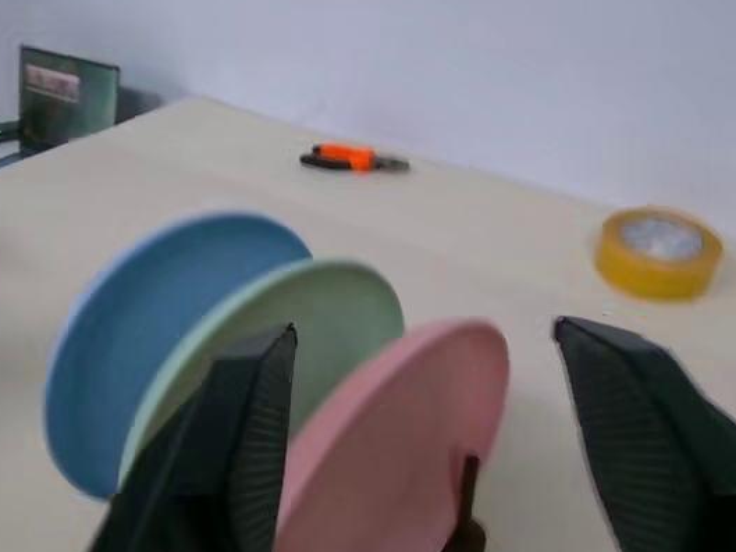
(1) With pixel (692,455) as zero, what's the depth of pixel (487,344)? (in meters)
Solution: 0.200
(2) Relative to the camera, is pixel (60,349) farther off than pixel (690,307)? Reply YES or NO.
Solution: NO.
(3) Can you tell how much farther the camera is from pixel (368,378) than from pixel (233,381)? (in meters)
Solution: 0.116
(4) Along the viewing direction, how far away is pixel (376,170)? (in meters)
Solution: 0.721
(5) Between pixel (376,170) and pixel (60,349), how far is it? (in meters)
Solution: 0.522
